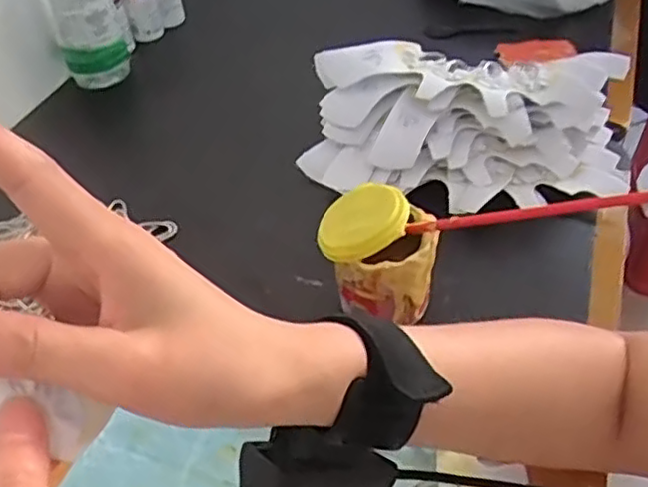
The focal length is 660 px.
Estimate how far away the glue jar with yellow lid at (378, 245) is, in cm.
46.5
